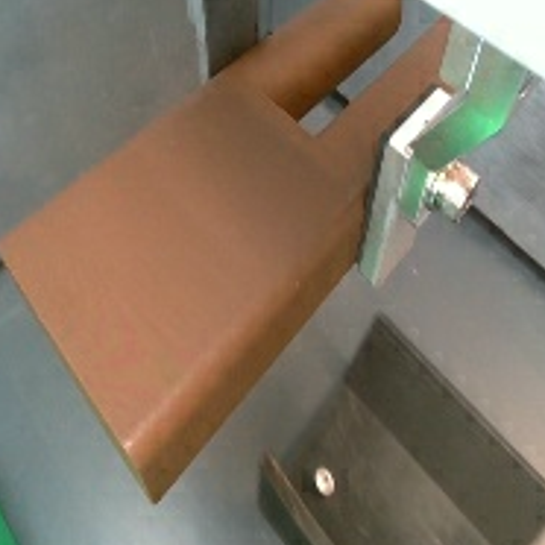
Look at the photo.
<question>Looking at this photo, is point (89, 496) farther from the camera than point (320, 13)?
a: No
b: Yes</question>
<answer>b</answer>
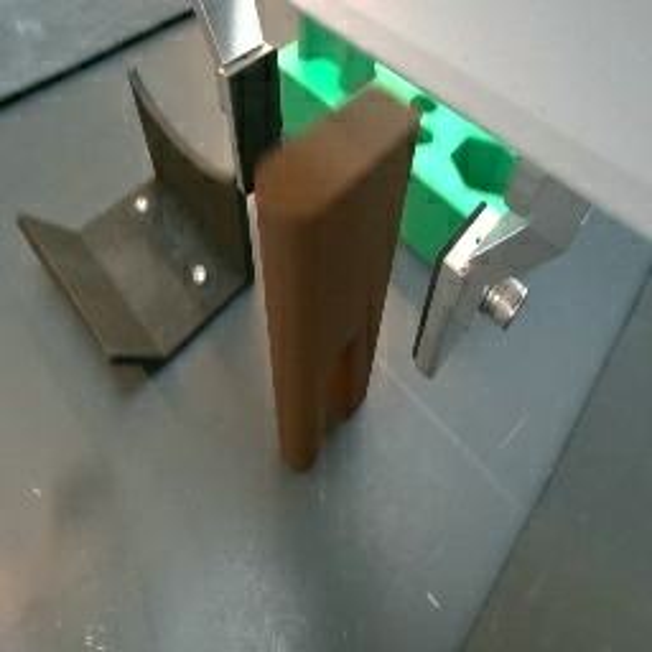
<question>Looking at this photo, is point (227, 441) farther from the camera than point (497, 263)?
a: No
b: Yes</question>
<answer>b</answer>
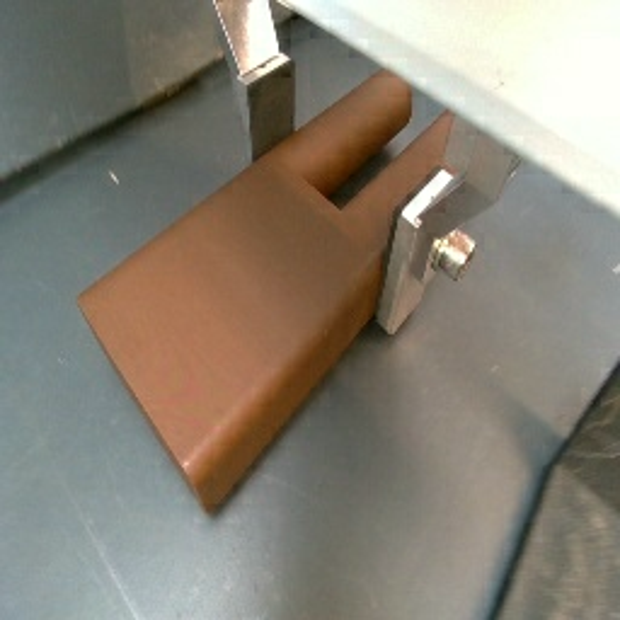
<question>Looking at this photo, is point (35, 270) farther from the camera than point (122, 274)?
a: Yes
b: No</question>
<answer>a</answer>
